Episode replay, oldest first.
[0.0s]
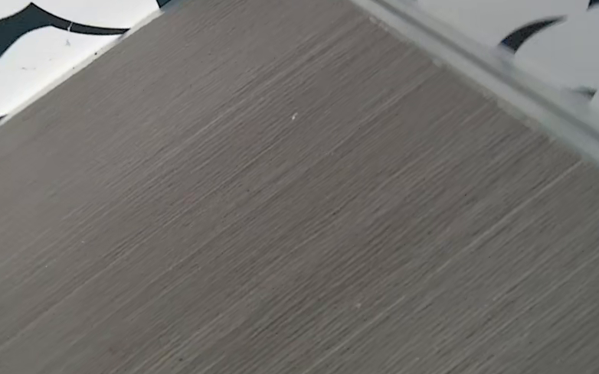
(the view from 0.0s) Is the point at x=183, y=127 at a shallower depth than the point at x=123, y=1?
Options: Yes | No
Yes
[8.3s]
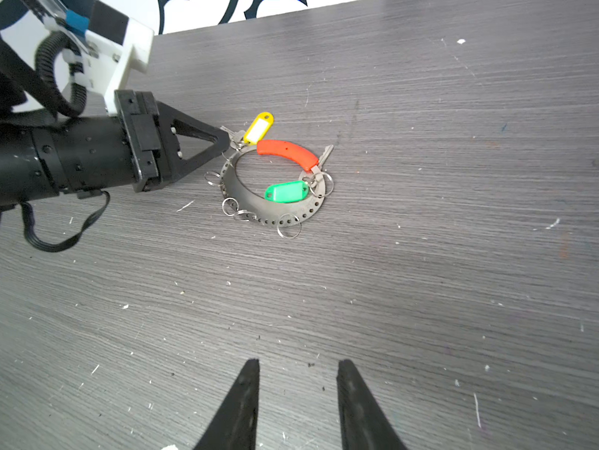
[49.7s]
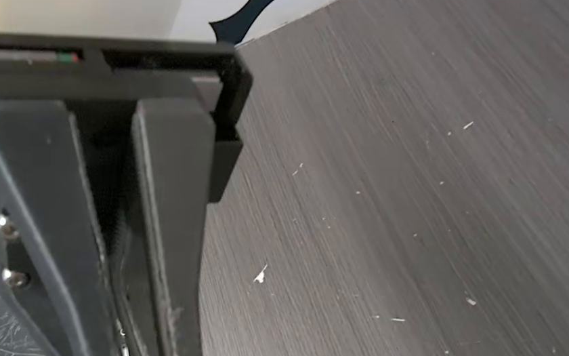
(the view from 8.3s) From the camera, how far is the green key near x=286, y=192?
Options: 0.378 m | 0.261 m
0.261 m
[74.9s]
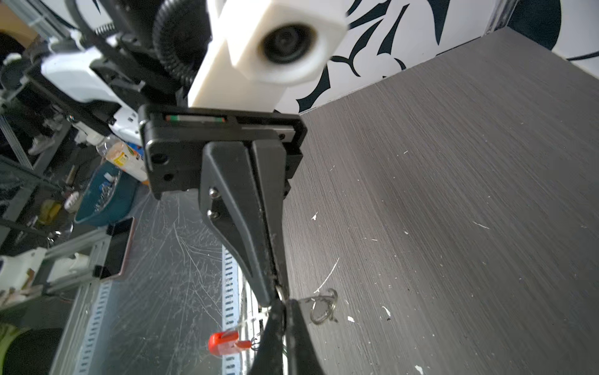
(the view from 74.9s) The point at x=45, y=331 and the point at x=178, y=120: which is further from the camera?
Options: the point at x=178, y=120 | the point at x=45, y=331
the point at x=45, y=331
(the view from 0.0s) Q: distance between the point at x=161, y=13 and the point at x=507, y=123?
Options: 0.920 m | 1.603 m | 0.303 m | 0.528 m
0.303 m
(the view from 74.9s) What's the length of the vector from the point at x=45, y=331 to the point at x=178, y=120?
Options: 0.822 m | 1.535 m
0.822 m
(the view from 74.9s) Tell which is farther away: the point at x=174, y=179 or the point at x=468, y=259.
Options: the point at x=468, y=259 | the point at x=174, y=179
the point at x=468, y=259
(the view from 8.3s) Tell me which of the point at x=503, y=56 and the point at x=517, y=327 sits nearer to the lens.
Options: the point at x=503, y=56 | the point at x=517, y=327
the point at x=517, y=327
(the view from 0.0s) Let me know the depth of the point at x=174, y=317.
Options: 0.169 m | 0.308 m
0.308 m
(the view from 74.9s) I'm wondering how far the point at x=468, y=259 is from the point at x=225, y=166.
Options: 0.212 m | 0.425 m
0.425 m
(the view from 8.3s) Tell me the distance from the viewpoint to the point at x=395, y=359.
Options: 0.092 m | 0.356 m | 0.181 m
0.181 m
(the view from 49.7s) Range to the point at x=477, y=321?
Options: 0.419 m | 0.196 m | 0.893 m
0.419 m
